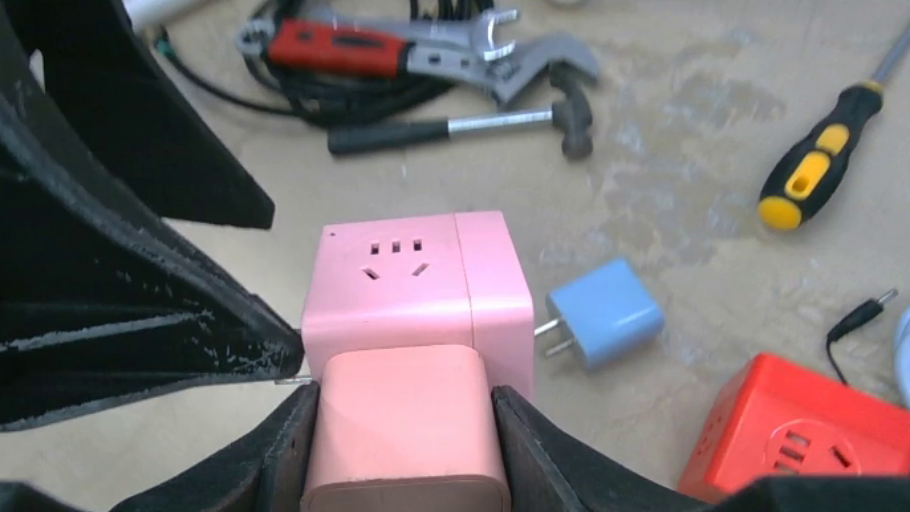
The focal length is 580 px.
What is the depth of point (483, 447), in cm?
11.6
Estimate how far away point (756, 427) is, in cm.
21.5
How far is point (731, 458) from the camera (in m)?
0.213
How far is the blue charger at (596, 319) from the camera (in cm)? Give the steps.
Real span ~ 4.1 cm
Edge pixels: (576, 280), (615, 355)
Span in the image = sqrt((615 - 576)**2 + (355 - 280)**2) = 85 px
Depth = focal length * real span / span in the image = 580 * 4.1 / 85 = 28.0 cm
